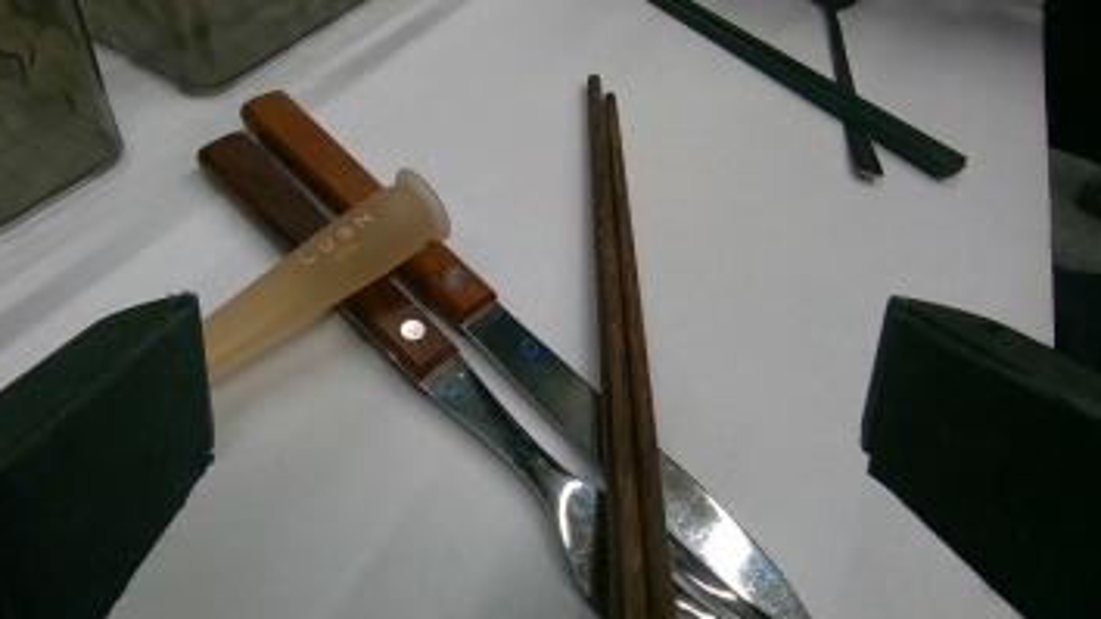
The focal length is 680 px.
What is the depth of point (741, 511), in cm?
15.2
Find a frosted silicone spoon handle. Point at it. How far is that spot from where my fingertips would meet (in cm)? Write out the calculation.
Where the fingertips would meet: pixel (537, 312), depth ≈ 11.2 cm
Frosted silicone spoon handle: pixel (387, 228), depth ≈ 16.1 cm
Ahead = object depth - fingertip depth = 16.1 - 11.2 = 4.9 cm
Right of the fingertips ≈ -3.1 cm
Down from the fingertips ≈ -1.7 cm
Distance = √(ahead² + right² + down²) = √(4.9² + (-3.1)² + (-1.7)²) = 6.0 cm
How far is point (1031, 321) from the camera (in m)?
0.203
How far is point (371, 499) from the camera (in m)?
0.143
